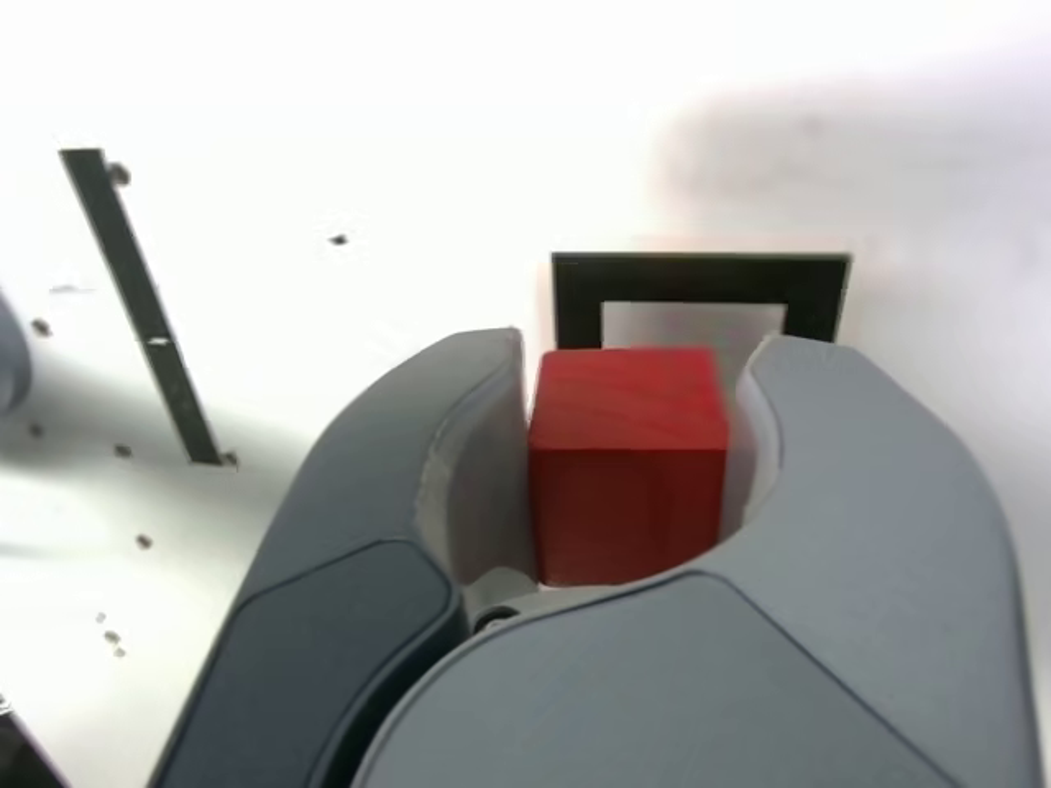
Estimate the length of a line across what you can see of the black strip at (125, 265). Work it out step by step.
Physical size: about 14.7 cm
Endpoints: (79, 149), (204, 462)
Size in pixels = sqrt((204 - 79)^2 + (462 - 149)^2) = 337 px
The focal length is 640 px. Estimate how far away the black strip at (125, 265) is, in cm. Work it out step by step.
Distance = focal length * physical size / size in pixels = 640 * 14.7 / 337 = 27.9 cm
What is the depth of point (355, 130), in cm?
21.6
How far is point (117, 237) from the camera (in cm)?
25.9
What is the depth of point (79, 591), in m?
0.407
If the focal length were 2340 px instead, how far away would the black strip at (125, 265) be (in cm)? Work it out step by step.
Distance = focal length * physical size / size in pixels = 2340 * 14.7 / 337 = 102.1 cm
